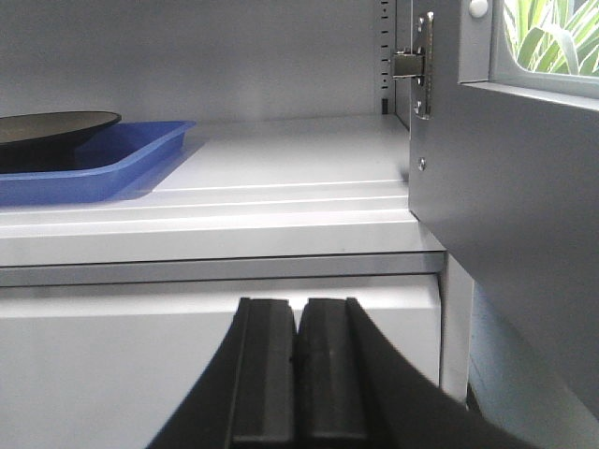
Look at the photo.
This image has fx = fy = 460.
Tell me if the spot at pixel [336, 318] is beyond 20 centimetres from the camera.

no

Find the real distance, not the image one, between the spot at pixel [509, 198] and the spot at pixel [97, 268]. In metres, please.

0.294

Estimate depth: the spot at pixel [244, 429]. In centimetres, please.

7.0

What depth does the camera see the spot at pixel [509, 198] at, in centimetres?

19.5

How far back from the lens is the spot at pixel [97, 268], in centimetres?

35.7

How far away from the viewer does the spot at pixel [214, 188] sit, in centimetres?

41.6

